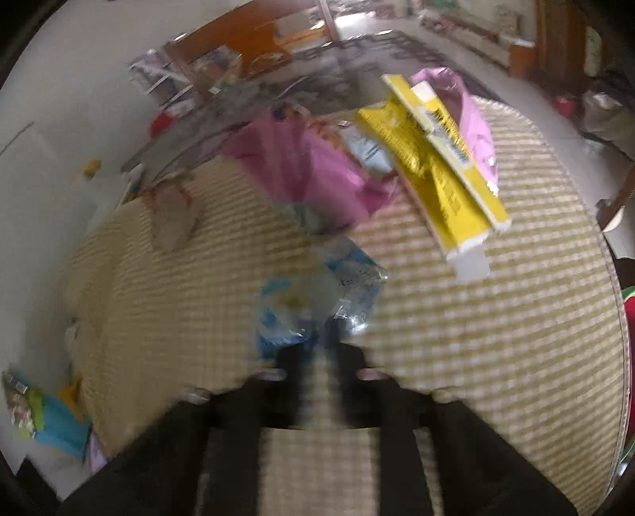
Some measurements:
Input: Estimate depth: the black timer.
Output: not in the image
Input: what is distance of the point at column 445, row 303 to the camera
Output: about 134mm
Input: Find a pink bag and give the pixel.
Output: column 310, row 171
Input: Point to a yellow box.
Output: column 441, row 167
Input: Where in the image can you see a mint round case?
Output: not found
